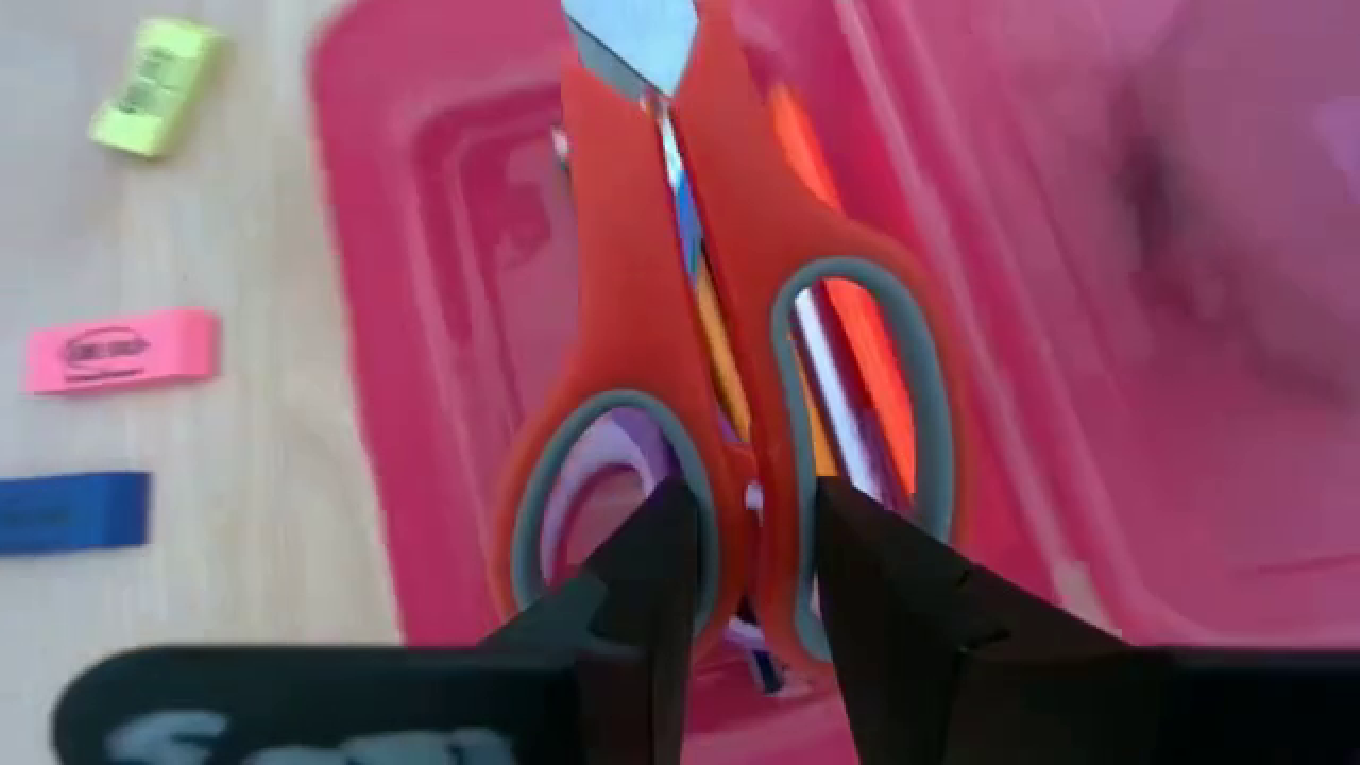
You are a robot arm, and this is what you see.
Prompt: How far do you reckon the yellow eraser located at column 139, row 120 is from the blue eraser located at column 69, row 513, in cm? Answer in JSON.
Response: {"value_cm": 12.0}

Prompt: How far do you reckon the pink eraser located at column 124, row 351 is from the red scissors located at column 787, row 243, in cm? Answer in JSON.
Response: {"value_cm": 20.3}

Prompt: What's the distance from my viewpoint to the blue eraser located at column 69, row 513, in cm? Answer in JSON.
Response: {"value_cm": 18.6}

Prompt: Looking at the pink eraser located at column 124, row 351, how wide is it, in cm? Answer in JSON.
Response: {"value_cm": 2.0}

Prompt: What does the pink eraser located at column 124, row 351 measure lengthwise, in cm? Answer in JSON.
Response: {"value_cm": 5.4}

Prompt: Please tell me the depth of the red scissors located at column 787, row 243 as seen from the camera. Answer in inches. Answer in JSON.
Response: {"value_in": 3.6}

